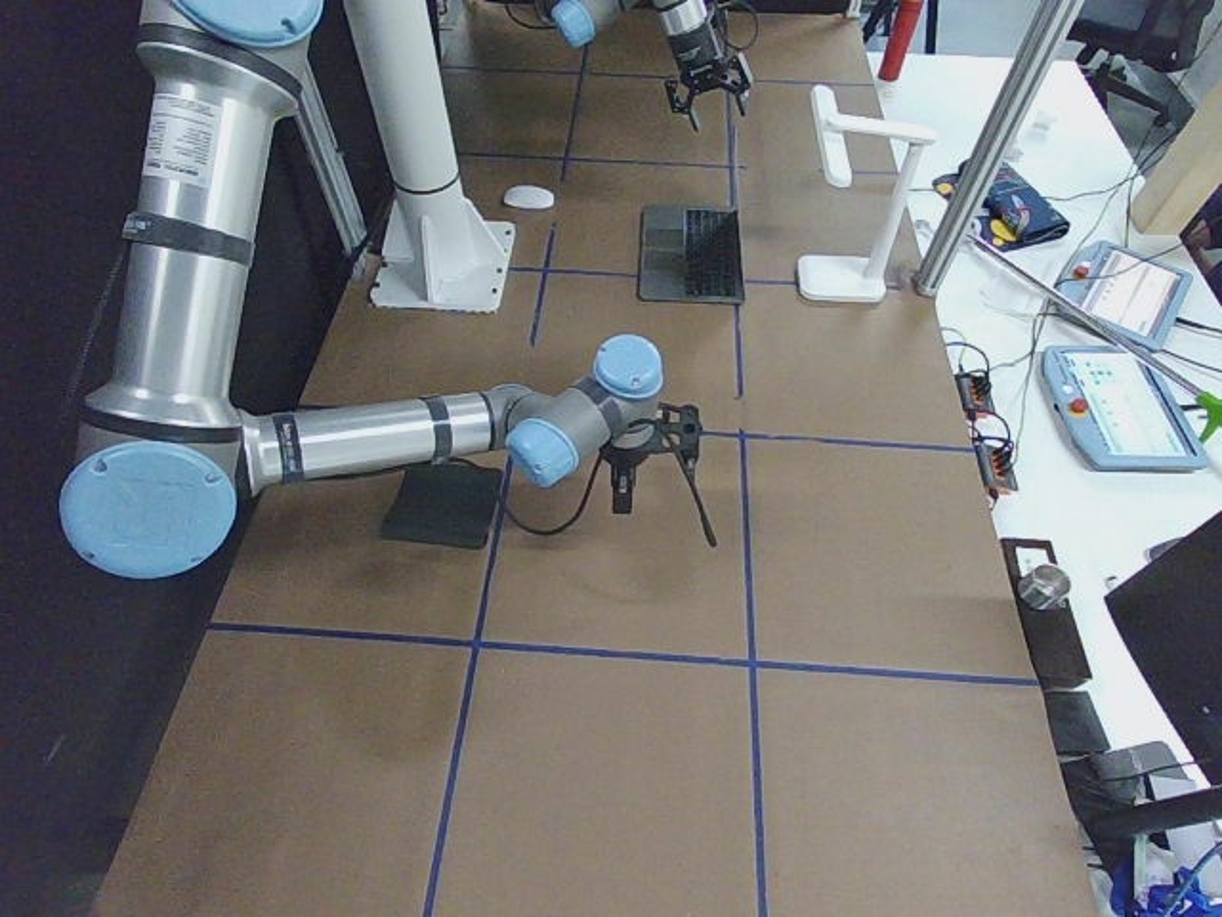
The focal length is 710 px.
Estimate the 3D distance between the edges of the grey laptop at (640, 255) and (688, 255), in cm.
10.1
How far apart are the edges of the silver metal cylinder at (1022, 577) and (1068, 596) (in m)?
0.079
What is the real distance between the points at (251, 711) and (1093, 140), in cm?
240.4
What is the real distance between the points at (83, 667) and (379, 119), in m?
0.932
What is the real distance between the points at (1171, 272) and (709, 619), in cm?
142.8
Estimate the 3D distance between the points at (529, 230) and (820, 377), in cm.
71.3
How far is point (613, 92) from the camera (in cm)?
188.4
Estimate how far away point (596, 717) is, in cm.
96.6
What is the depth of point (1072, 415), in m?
1.357
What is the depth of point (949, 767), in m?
0.928
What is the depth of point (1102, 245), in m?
1.661
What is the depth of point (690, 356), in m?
1.347
